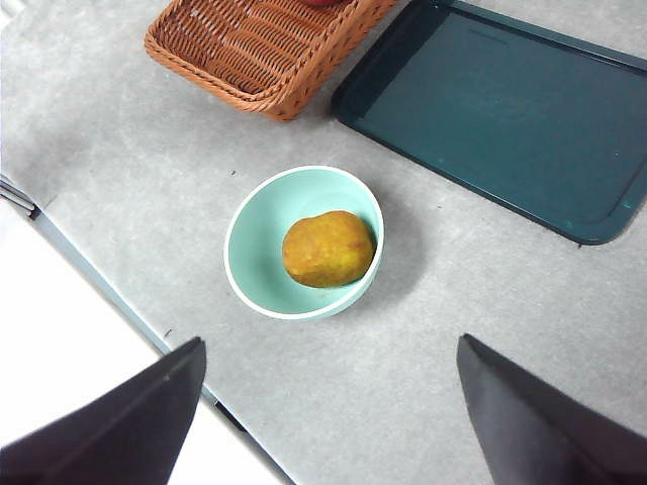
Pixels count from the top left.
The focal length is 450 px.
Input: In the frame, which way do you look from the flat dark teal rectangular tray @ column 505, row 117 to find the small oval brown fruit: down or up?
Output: Down
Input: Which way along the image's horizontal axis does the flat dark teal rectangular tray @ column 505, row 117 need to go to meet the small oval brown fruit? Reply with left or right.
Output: Left
